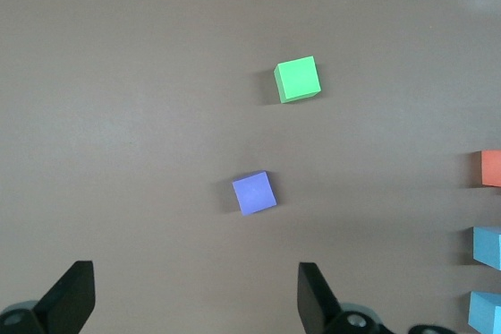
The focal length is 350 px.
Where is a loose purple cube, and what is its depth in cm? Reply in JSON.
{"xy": [252, 193], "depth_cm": 58.6}
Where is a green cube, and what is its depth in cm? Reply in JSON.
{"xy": [297, 80], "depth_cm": 58.0}
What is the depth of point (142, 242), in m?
0.655
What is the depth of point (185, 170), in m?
0.651
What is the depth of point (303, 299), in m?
0.141
